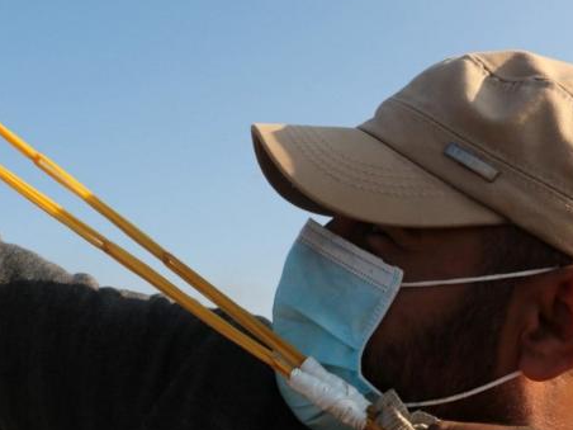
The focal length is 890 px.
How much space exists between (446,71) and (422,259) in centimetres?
38

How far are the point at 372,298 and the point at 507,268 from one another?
0.87 ft

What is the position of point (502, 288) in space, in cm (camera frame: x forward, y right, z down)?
(175, 41, 14)

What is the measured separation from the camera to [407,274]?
69.9 inches

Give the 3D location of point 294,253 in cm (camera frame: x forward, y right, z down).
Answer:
(198, 2, 9)

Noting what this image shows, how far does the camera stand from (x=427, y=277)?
1764 mm

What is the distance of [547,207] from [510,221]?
0.07 metres

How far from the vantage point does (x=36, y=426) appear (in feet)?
5.70

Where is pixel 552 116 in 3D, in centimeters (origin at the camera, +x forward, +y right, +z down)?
(169, 49, -18)

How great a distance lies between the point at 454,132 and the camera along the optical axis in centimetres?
173

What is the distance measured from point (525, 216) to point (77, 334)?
2.97 feet

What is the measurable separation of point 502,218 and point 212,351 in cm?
64

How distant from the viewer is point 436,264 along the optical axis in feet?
5.76

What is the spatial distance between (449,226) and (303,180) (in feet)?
0.95

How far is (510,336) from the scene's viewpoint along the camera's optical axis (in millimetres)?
1755

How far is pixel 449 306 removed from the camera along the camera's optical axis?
5.80ft

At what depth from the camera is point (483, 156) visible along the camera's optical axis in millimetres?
1696

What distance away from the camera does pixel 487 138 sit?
1.70 metres
